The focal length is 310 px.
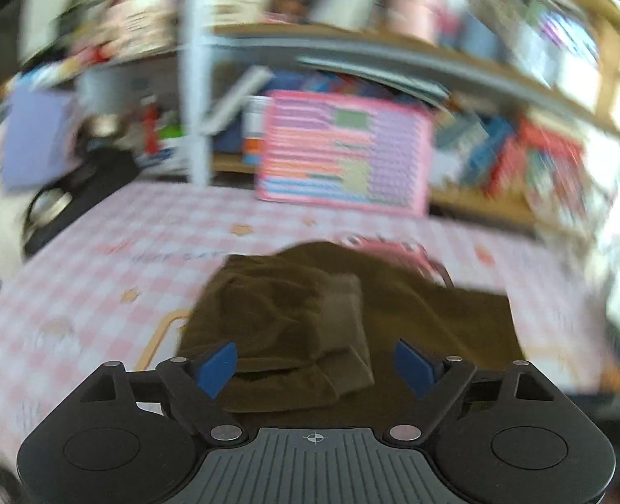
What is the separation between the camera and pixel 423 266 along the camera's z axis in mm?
424

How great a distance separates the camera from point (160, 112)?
719 mm

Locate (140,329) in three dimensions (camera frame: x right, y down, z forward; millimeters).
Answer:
(-184, 82, 286)

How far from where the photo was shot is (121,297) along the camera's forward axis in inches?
12.66

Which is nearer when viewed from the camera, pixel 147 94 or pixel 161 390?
pixel 161 390

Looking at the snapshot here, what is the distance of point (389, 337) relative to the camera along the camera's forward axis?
28.1 cm

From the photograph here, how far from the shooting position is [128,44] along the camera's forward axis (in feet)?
1.432

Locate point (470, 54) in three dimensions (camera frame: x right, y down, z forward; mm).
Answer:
(273, -349, 396)

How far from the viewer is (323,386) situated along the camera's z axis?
221 mm

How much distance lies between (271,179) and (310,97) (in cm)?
17.5

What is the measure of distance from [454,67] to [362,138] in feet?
0.886

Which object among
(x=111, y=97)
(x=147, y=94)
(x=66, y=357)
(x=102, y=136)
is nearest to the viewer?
(x=66, y=357)

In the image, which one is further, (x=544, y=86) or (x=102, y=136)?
(x=102, y=136)

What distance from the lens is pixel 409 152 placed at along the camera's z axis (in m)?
0.531

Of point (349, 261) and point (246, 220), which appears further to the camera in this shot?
point (246, 220)

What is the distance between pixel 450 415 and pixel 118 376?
9.7cm

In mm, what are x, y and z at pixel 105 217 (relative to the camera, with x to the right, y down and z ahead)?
(-387, -72, 483)

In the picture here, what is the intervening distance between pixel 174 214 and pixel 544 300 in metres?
0.640

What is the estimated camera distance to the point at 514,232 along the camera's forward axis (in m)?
0.564

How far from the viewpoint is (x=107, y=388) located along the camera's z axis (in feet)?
0.244

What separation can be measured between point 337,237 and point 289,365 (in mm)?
278

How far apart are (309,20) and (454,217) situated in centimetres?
47.9

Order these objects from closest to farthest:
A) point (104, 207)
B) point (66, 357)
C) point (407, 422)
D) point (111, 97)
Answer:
point (407, 422) → point (66, 357) → point (104, 207) → point (111, 97)
